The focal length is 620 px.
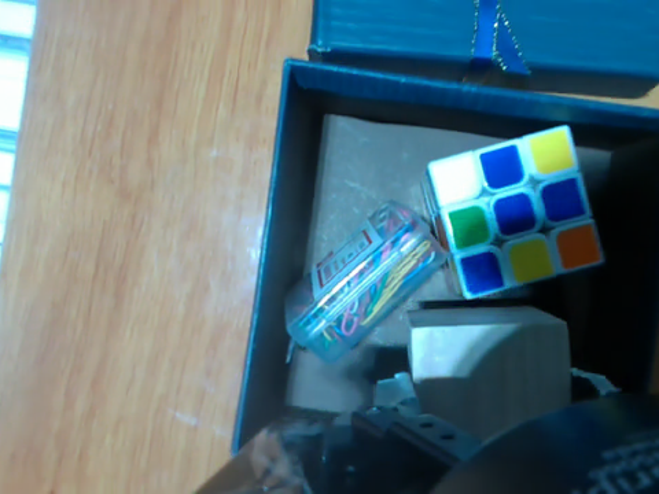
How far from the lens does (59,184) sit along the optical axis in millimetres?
309

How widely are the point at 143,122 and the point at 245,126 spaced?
1.90 inches

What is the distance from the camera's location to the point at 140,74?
12.00 inches

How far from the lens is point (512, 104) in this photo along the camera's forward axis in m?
0.22

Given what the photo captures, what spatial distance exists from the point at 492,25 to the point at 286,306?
14.6 centimetres

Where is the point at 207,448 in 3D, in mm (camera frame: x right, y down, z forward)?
(-58, 96, 303)

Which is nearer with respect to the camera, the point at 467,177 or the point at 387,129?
the point at 467,177

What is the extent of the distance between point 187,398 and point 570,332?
18.5cm

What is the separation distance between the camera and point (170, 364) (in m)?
0.30

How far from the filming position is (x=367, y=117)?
0.940 feet

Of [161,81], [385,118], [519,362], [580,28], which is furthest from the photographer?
[161,81]

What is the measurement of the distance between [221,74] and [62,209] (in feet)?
0.33

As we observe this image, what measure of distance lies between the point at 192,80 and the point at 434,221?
5.31 inches

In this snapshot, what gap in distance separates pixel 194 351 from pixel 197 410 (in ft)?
0.09

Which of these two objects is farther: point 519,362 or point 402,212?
point 402,212

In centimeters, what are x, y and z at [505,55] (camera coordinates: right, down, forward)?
(7.4, -8.0, 25.5)

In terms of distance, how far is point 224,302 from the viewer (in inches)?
11.90

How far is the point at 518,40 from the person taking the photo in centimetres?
25.6

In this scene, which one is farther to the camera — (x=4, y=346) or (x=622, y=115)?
(x=4, y=346)

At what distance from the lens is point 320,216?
0.969 feet

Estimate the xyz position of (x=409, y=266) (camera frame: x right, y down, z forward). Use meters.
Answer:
(0.032, 0.008, 0.246)

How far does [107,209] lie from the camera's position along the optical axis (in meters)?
0.31

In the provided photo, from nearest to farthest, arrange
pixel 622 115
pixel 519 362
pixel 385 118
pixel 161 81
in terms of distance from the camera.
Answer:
1. pixel 519 362
2. pixel 622 115
3. pixel 385 118
4. pixel 161 81
